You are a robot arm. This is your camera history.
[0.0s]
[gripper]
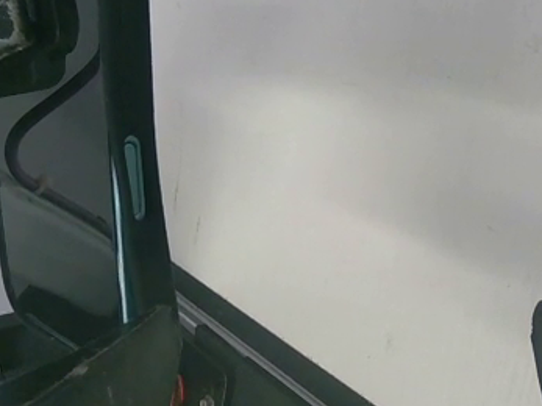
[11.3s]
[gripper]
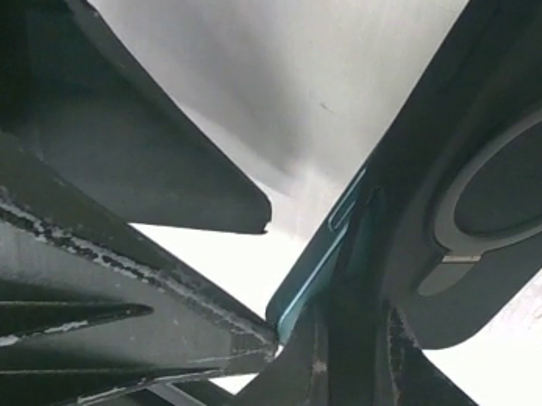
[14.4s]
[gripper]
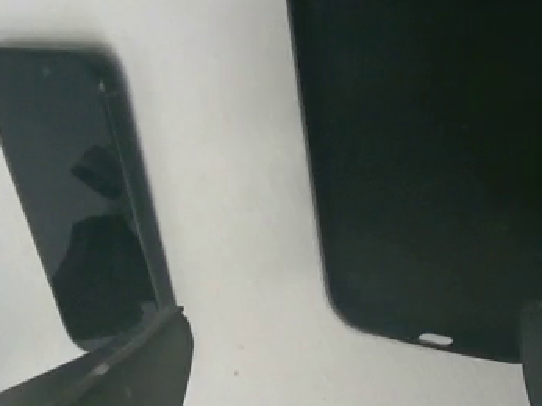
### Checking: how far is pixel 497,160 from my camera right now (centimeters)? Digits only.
16.0

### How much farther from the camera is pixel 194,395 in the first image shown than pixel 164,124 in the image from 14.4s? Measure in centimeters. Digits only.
28.9

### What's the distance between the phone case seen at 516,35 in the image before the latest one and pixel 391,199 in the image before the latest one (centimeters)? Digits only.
3.8

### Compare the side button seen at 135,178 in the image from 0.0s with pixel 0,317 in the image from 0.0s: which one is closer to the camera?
side button seen at 135,178 in the image from 0.0s

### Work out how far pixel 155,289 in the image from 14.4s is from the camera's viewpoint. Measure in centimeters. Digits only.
26.1

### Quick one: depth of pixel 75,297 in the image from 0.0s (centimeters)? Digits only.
18.1

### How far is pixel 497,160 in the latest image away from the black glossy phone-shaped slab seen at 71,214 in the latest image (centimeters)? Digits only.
18.4

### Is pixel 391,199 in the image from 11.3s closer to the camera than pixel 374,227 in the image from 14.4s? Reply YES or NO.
YES.

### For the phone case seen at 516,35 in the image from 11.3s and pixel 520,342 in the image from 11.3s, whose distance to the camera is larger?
pixel 520,342 in the image from 11.3s

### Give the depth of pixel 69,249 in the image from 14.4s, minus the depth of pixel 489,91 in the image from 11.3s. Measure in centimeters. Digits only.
17.3

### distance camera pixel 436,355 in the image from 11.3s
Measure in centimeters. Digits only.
20.4

